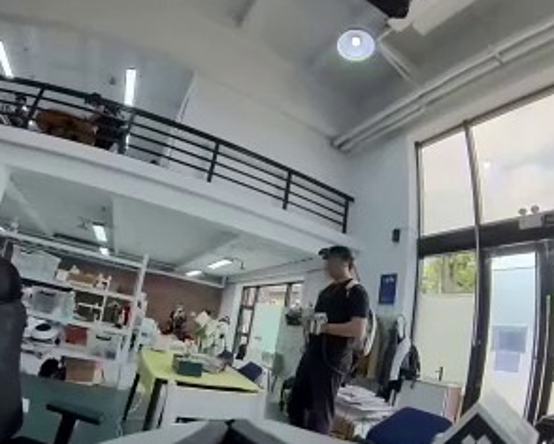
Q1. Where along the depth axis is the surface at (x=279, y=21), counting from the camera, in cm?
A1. Looks like 461.6 cm.

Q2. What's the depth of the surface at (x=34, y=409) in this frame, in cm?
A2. Roughly 160.0 cm from the viewpoint.

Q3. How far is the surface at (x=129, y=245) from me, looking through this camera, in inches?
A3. It's 240.7 in away.

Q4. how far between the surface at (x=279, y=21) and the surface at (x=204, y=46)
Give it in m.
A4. roughly 1.344 m

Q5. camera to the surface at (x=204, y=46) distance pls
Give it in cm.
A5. Looks like 466.4 cm.

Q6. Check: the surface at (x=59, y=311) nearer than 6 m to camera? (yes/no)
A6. yes

